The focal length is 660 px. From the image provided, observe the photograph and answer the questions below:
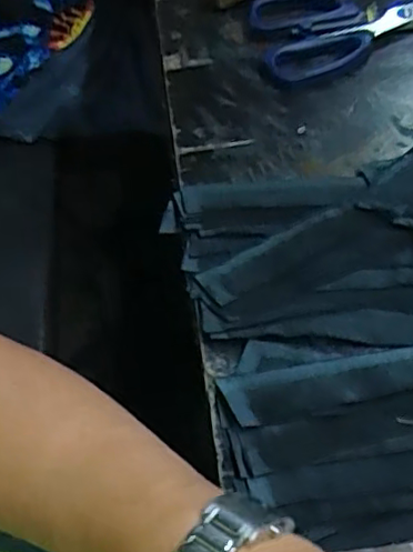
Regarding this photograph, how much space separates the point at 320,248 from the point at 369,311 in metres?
0.046

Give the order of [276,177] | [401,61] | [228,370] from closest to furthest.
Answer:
[228,370], [276,177], [401,61]

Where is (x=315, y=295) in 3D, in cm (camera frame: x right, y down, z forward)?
(6.1, 1.2, 36.2)

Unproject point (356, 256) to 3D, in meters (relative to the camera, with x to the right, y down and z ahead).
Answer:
(0.085, -0.011, 0.372)

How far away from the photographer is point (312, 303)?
14.18 inches

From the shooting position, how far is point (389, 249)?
37.3cm

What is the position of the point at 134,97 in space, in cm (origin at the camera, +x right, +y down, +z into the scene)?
(-7.1, -17.7, 71.1)

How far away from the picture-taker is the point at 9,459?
0.255 m

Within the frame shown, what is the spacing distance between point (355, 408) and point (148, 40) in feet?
1.685

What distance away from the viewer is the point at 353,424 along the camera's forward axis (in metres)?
0.312

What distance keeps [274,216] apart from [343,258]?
0.162ft

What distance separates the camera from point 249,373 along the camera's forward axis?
341 mm

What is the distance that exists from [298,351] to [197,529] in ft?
0.506

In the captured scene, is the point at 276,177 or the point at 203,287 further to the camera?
the point at 276,177

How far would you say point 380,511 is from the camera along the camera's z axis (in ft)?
0.946

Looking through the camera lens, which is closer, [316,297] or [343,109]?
[316,297]

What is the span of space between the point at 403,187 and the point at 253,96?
130 millimetres

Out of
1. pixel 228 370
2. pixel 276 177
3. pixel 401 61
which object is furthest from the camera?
pixel 401 61

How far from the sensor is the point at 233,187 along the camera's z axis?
1.367ft

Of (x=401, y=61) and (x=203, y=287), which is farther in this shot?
(x=401, y=61)

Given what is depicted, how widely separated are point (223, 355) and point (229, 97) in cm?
19.9

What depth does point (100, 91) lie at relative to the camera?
713mm

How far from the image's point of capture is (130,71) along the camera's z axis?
70.5cm
